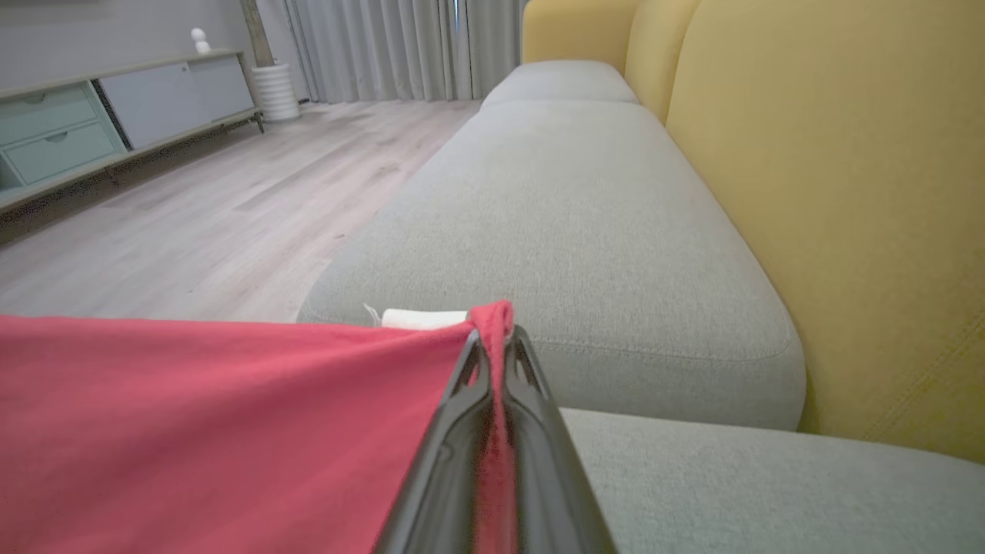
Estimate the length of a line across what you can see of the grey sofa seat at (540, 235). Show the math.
Physical size: about 54.2 cm
Endpoints: (401, 191), (787, 315)
Size in the image = sqrt((787 - 401)^2 + (315 - 191)^2) = 405 px
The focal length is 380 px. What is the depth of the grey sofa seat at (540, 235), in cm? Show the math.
Distance = focal length * physical size / size in the image = 380 * 54.2 / 405 = 50.9 cm
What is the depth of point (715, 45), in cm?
77.8
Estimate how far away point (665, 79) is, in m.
1.151
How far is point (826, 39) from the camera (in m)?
0.407
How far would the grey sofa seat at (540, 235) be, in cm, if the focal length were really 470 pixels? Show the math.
Distance = focal length * physical size / size in the image = 470 * 54.2 / 405 = 62.9 cm
